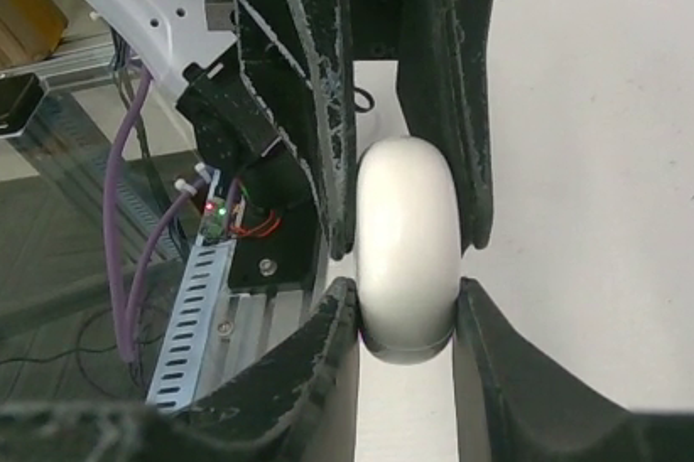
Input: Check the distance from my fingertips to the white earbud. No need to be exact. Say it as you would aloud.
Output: thirty millimetres
